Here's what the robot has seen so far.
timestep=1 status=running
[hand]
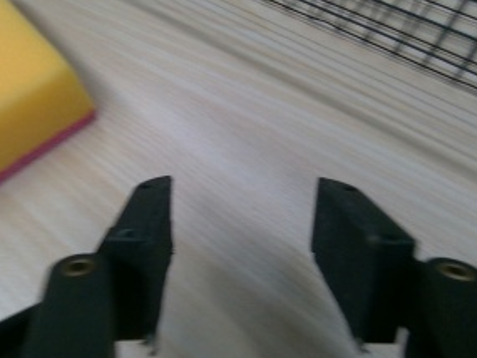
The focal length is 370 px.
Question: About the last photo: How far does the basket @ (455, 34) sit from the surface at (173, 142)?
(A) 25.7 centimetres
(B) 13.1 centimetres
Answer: B

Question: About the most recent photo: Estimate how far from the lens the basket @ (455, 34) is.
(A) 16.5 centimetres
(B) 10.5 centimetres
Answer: A

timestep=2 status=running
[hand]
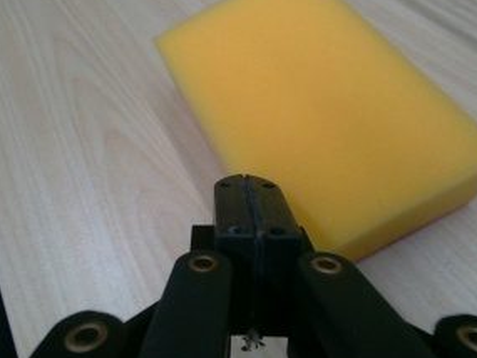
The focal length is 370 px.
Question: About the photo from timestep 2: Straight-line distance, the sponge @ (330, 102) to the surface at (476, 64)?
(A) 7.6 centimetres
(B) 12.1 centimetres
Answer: A

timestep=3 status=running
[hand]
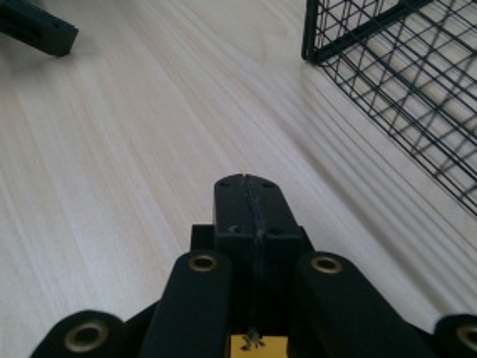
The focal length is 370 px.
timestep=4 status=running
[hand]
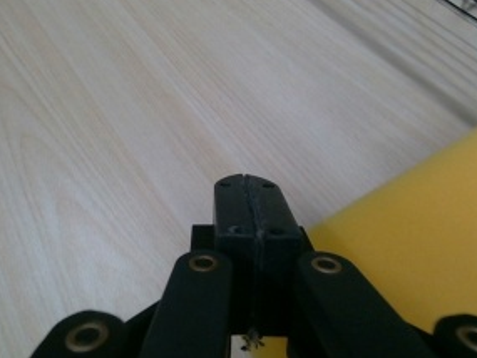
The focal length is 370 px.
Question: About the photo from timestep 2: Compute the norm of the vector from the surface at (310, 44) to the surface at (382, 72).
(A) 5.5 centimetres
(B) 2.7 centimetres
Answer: B

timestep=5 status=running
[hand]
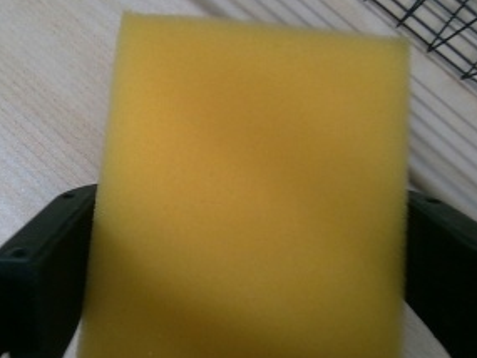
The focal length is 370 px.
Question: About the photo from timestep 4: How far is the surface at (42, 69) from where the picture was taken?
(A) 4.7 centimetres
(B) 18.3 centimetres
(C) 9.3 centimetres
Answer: B

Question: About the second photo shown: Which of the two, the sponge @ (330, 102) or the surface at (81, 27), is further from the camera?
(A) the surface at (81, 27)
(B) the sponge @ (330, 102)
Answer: A

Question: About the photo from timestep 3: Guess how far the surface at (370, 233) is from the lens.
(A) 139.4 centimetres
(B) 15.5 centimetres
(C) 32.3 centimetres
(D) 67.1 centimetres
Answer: B

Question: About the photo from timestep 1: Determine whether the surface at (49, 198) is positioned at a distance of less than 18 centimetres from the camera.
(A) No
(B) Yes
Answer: B

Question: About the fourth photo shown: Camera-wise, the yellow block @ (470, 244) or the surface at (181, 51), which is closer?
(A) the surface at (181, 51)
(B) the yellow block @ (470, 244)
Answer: B

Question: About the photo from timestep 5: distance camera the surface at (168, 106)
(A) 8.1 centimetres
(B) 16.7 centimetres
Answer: A

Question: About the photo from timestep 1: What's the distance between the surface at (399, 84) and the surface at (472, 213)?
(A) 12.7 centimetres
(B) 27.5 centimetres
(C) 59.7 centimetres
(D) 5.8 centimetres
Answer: D

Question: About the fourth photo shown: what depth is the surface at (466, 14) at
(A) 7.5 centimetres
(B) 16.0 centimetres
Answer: B

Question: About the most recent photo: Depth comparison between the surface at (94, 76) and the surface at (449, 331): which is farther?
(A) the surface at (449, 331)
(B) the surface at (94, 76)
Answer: B

